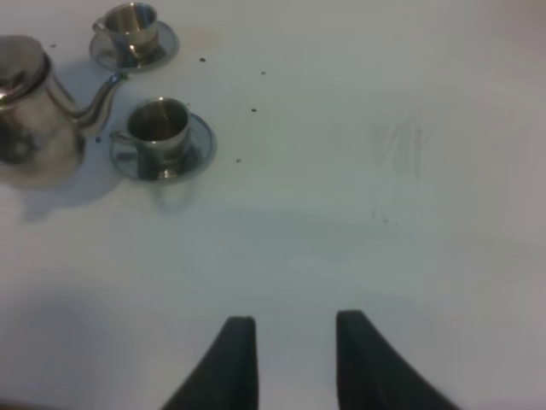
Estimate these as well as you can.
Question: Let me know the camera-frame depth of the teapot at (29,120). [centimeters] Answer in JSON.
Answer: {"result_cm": 37.0}

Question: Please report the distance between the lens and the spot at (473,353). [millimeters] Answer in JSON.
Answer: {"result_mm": 110}

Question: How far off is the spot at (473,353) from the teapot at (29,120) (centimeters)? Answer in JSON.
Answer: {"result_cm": 34.9}

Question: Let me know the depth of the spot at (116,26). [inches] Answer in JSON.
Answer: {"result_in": 23.2}

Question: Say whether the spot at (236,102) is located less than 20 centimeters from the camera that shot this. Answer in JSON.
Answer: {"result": false}

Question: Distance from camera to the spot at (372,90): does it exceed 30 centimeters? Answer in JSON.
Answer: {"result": true}

